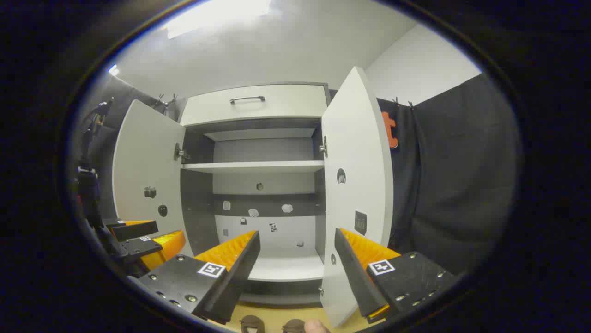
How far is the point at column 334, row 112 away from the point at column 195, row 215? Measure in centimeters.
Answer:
Approx. 62.6 cm
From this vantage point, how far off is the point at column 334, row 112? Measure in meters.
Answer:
Approx. 0.326 m
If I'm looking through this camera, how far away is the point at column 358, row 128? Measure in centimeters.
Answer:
Approx. 22.3 cm
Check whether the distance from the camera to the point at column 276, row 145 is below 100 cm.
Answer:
Yes
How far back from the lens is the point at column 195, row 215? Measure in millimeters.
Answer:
Approx. 468 mm
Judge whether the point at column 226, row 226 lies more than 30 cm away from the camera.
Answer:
Yes
